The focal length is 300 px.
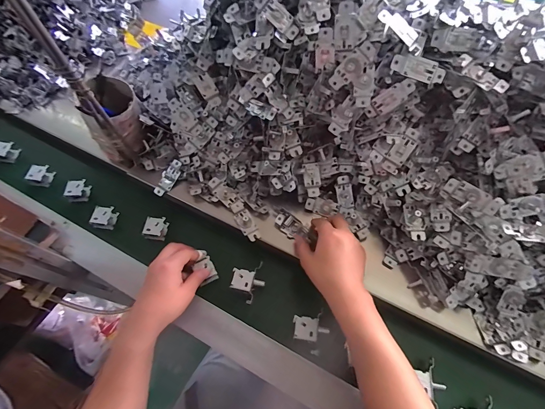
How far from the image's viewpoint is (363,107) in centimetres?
38.9

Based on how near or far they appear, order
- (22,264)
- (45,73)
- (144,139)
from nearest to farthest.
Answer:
(22,264), (144,139), (45,73)

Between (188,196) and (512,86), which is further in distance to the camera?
(188,196)

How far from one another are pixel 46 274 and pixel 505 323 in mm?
640

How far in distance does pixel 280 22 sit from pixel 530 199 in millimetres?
376

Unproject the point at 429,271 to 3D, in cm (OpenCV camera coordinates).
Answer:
(22.0, 9.4, 42.3)

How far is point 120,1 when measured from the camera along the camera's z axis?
71.7 cm

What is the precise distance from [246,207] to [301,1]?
0.29 m

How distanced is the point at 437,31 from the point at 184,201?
0.43 m

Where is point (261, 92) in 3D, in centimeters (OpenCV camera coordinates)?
(-1.5, -15.2, 41.0)

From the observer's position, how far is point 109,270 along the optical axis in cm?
54.7

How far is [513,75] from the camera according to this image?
0.35 metres

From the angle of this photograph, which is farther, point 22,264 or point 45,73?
point 45,73

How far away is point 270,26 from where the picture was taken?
0.39 metres

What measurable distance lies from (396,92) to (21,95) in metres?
0.68

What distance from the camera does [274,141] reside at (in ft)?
1.46

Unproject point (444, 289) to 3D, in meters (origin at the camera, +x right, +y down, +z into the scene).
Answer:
(0.228, 0.112, 0.401)

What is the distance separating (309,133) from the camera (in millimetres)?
475

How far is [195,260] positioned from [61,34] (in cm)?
57.0

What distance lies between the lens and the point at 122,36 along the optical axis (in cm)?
67.2

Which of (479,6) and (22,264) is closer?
(479,6)

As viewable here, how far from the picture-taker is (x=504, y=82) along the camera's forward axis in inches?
13.82

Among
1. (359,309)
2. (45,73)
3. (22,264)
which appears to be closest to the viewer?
(359,309)
